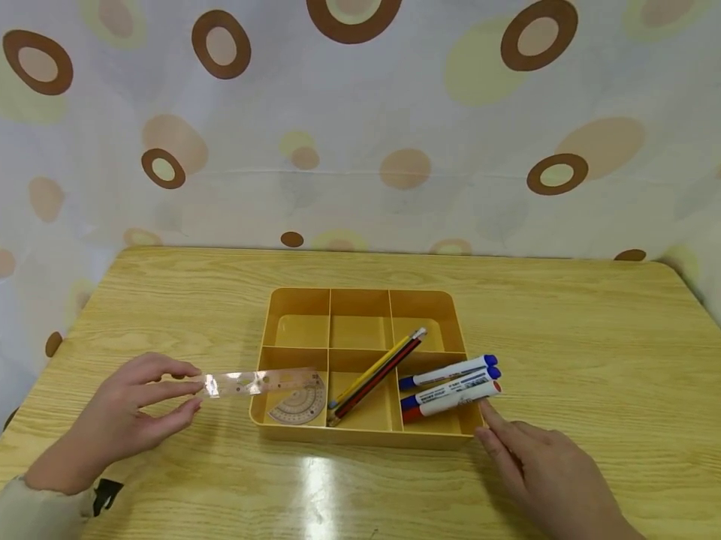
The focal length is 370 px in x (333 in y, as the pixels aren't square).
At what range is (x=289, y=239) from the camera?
0.688 meters

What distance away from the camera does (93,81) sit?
42.6 cm

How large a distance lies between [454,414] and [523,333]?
180mm

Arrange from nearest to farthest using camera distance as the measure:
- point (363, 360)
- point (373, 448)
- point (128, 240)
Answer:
point (373, 448)
point (363, 360)
point (128, 240)

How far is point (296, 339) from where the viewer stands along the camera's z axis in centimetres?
55.9

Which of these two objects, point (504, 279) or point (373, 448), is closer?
point (373, 448)

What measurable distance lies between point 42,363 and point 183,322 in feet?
0.698

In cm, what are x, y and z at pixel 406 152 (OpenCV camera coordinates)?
(6.4, -18.8, 55.3)

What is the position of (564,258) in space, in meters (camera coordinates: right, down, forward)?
(0.355, -0.023, 0.718)

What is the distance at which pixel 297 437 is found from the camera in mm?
464

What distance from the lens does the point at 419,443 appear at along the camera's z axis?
0.470m

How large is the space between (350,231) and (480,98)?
11.43 inches

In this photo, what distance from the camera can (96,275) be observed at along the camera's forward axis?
61.5cm

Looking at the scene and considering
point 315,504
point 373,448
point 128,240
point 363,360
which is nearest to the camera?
point 315,504

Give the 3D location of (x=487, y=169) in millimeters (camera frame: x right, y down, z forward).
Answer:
(183, -163, 578)

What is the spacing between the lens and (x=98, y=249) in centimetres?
60.0

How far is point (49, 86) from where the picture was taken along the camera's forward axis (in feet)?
1.317

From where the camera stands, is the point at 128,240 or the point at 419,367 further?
the point at 128,240

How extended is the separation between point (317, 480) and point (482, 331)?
32.7 centimetres

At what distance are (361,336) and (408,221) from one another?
0.236m

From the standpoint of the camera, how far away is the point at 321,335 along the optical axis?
56.8cm

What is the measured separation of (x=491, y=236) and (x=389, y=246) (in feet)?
0.563

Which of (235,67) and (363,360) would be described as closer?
(235,67)
